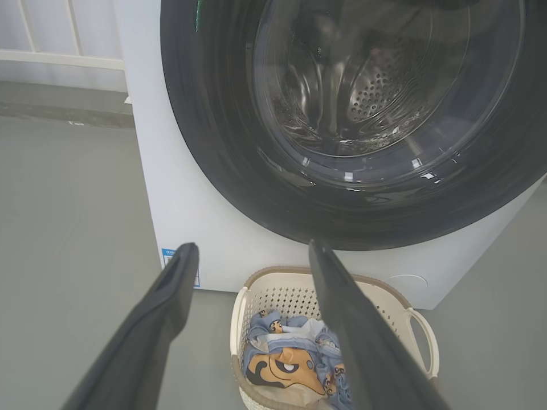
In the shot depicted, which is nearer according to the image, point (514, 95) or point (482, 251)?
point (514, 95)

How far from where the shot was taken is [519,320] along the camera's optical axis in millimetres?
658

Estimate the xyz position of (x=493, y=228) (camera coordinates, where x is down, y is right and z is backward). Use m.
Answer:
(0.038, 0.361, -0.476)

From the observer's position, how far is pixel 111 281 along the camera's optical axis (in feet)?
1.945

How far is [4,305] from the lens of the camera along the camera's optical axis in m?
0.515

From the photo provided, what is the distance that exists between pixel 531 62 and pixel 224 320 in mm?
594

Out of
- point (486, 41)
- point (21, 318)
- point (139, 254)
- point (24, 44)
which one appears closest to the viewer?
point (486, 41)

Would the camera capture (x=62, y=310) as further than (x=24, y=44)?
No

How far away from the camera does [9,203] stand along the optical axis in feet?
2.389

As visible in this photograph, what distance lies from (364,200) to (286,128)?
15.1cm

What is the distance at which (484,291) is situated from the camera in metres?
0.715

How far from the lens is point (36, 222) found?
68.7 cm

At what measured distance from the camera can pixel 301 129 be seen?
0.394 metres

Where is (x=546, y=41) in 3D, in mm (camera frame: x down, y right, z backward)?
(-165, 276, -278)

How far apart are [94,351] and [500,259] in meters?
1.004

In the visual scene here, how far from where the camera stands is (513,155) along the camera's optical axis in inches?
13.81

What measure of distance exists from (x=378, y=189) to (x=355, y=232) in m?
0.071

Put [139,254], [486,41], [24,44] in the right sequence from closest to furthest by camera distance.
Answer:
[486,41]
[139,254]
[24,44]

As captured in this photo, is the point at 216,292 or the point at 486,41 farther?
the point at 216,292

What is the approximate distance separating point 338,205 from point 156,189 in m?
0.271

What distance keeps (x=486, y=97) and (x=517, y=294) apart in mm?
621

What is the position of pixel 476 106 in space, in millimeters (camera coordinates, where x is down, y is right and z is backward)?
(-125, 255, -359)

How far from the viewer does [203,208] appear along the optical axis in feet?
1.467
